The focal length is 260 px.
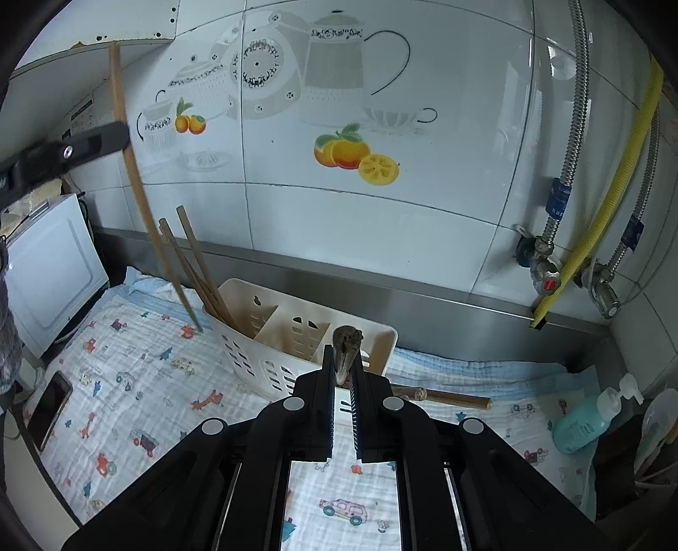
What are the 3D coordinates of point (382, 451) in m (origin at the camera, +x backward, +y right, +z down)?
(-0.063, 0.013, 0.047)

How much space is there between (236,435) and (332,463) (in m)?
0.255

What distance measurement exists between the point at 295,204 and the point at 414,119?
0.181 m

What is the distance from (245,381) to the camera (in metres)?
0.328

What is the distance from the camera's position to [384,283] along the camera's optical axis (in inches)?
13.62

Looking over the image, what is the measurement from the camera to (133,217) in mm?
416

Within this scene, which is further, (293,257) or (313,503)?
(293,257)

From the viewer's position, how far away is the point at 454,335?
1.169ft

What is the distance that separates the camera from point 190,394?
30.9 centimetres

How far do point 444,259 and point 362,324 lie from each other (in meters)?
0.151

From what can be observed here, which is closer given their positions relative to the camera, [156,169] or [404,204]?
[404,204]

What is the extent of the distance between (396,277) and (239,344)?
0.726 feet

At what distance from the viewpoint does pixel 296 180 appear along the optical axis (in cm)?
30.3

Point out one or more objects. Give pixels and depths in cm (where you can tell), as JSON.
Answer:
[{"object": "phone", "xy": [49, 409]}, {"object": "teal soap bottle", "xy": [587, 420]}, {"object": "printed cloth", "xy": [140, 382], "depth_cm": 30.4}, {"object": "wooden rolling pin", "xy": [445, 396]}, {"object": "dark wooden utensil handle", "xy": [345, 343], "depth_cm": 12.5}]

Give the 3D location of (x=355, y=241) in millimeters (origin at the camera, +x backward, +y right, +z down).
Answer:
(-338, 23, -61)

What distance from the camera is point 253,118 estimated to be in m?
0.258

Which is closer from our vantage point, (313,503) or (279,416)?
(279,416)

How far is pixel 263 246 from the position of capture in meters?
0.382
